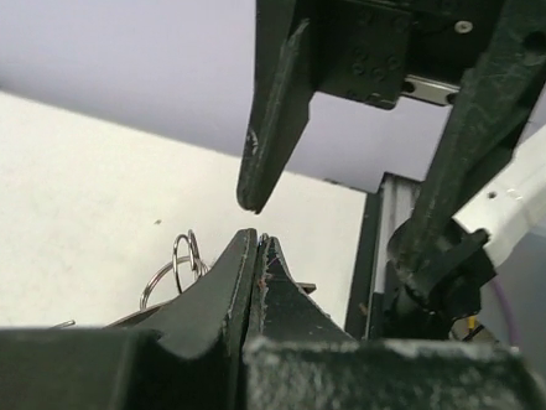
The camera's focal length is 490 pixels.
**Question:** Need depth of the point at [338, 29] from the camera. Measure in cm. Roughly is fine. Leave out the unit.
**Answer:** 17

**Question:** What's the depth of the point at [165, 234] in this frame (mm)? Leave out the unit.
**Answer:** 577

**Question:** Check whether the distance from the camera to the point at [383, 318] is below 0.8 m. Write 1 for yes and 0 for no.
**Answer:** 1

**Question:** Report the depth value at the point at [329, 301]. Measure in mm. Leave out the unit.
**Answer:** 536

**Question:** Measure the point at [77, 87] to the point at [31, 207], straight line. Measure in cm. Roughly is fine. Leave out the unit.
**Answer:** 30

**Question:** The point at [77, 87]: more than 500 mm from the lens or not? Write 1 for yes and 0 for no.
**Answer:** 1

